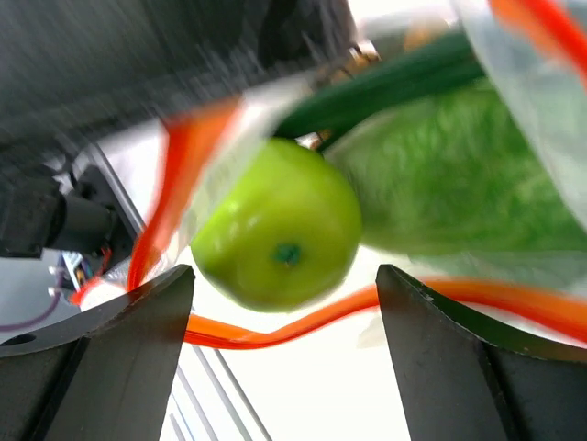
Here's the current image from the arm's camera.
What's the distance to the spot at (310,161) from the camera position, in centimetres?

15.2 cm.

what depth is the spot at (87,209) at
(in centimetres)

38.8 cm.

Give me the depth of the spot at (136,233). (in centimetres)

40.1 cm.

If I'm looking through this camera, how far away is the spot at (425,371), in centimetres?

9.8 cm.

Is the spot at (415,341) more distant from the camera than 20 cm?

Nope.

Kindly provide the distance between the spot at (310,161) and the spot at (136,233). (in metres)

0.311 m.

